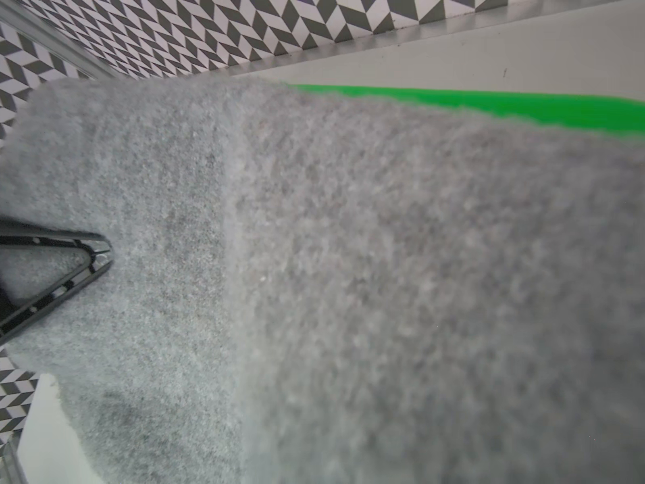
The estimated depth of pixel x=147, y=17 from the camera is 36.7 cm.
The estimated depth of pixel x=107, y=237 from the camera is 14.5 cm.
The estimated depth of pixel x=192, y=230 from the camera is 12.8 cm.
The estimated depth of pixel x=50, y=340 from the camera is 15.5 cm.
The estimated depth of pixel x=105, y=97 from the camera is 14.2 cm.
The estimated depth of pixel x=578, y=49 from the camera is 20.8 cm.
